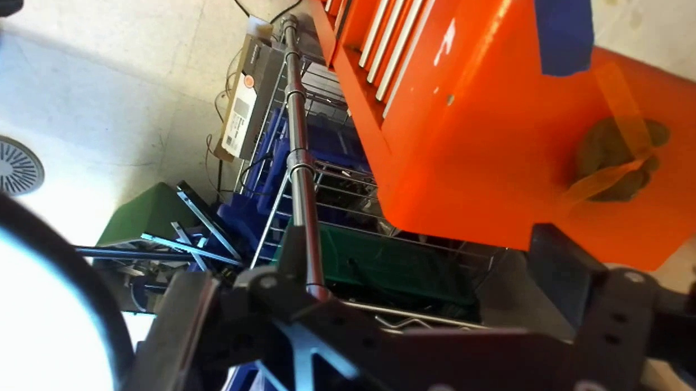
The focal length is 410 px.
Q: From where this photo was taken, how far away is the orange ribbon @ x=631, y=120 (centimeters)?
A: 23.8 cm.
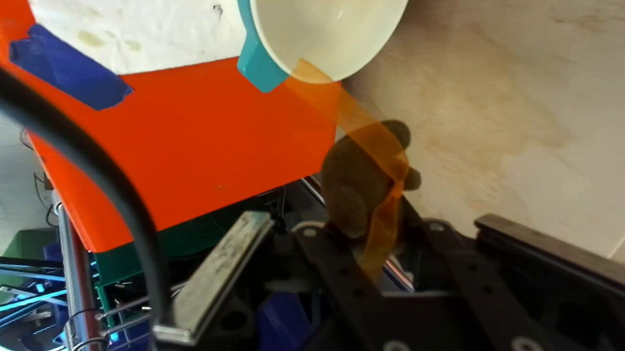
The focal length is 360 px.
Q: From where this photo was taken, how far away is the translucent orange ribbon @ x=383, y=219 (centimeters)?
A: 13.4 cm.
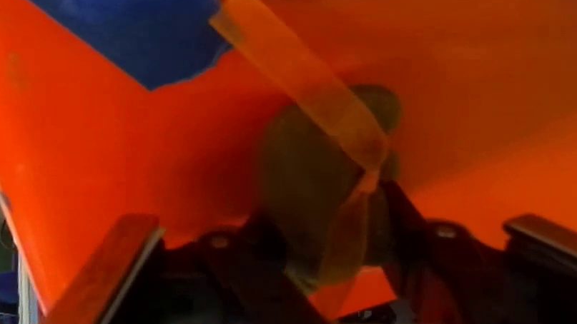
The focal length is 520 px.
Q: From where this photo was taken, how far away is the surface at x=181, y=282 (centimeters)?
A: 11.1 cm.
